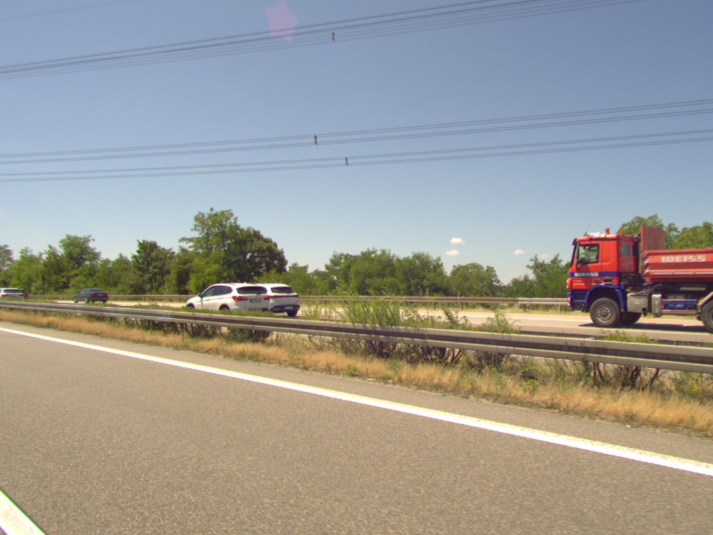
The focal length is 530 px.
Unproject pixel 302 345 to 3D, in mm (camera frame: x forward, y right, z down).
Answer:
(12103, -1201, 1723)

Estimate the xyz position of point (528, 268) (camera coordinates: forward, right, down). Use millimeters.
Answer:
(35185, 11650, 42)

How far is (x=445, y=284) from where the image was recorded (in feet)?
115

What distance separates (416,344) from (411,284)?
27.0 meters

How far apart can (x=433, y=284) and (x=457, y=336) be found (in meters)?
27.7

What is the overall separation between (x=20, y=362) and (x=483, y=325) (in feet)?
29.3

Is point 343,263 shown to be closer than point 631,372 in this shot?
No

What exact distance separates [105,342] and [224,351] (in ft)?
14.6

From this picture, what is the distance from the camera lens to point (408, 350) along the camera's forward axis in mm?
9181

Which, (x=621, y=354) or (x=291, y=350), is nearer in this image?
(x=621, y=354)

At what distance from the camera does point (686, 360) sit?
6080mm

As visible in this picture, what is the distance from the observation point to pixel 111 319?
18.9 meters

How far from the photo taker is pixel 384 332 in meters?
9.67

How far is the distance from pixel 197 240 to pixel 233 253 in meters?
6.37

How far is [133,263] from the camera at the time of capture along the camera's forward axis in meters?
70.4

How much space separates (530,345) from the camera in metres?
7.58

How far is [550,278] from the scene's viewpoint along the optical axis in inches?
1301

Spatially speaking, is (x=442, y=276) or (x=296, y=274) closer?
(x=442, y=276)

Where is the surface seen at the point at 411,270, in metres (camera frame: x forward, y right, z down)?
(36.54, 3.85, 0.19)

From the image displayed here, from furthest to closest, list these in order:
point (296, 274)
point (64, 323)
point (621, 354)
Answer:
point (296, 274) > point (64, 323) > point (621, 354)

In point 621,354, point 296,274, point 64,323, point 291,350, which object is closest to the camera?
point 621,354

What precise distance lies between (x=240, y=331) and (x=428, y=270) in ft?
82.7

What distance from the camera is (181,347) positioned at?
13310 millimetres
